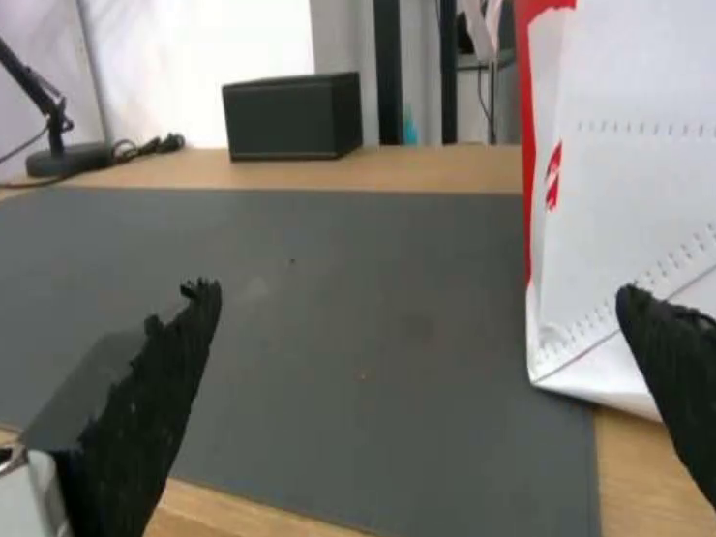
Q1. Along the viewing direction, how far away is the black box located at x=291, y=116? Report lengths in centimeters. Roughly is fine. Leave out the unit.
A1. 77

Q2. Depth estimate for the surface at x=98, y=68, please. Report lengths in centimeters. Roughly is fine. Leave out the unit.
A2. 107

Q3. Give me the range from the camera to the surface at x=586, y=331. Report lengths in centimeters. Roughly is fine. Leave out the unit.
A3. 21

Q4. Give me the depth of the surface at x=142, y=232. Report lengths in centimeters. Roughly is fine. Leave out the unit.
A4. 55

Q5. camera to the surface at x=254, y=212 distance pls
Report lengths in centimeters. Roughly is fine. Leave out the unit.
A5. 57

